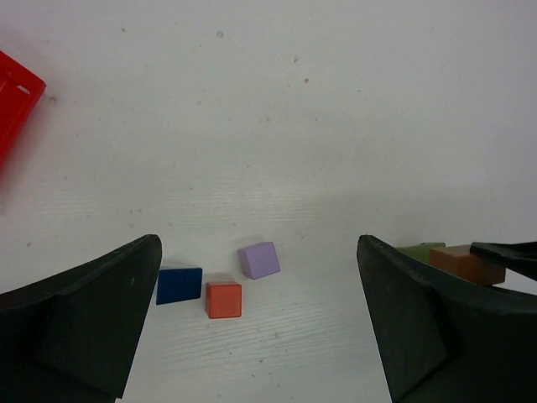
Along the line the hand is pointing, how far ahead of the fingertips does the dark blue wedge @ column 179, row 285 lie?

~0.061 m

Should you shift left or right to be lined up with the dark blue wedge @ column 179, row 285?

Left

